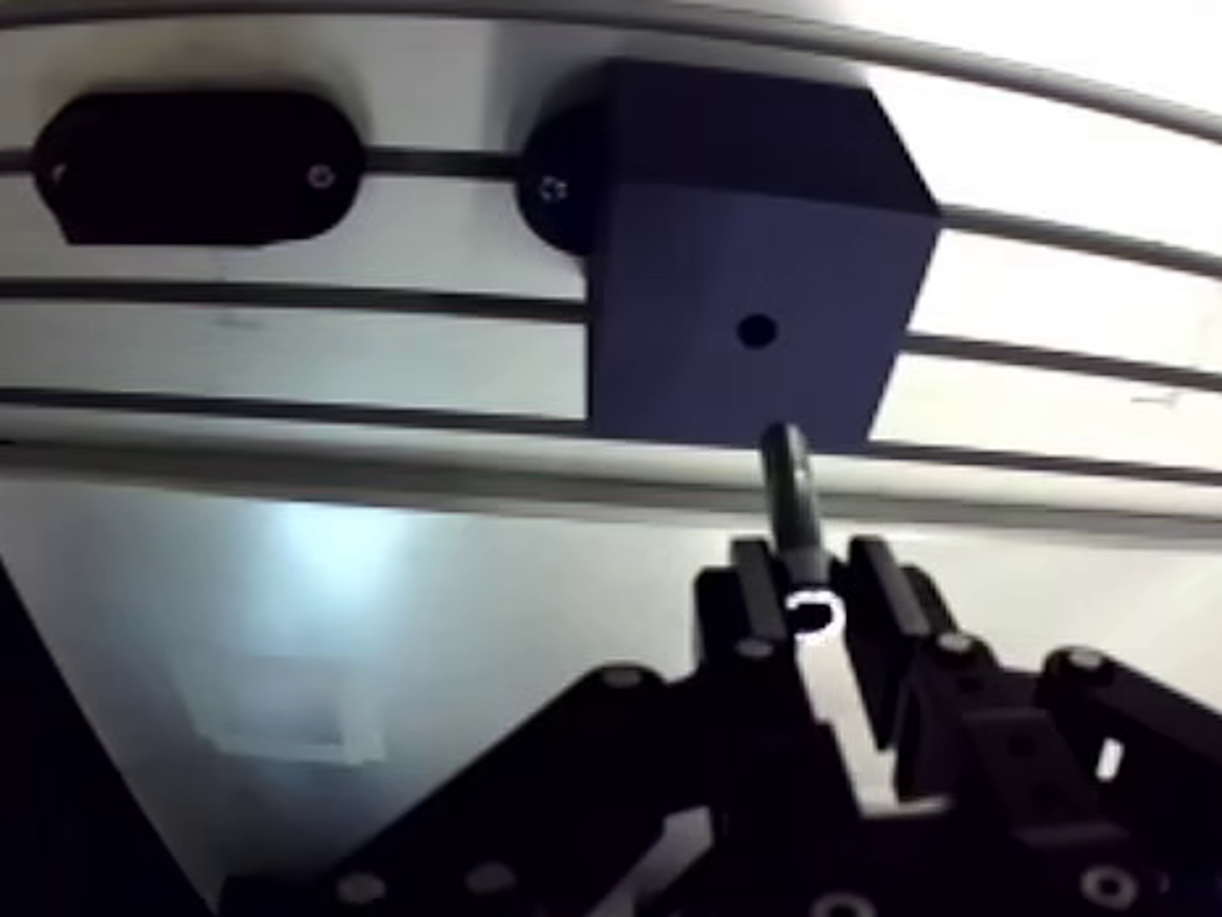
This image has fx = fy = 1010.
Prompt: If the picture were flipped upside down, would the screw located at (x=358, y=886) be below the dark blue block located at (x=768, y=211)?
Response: no

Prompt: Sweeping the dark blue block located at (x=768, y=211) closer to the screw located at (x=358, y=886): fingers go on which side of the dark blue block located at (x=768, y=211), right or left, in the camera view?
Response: right

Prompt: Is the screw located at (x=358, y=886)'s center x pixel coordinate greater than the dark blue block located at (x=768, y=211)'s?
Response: no

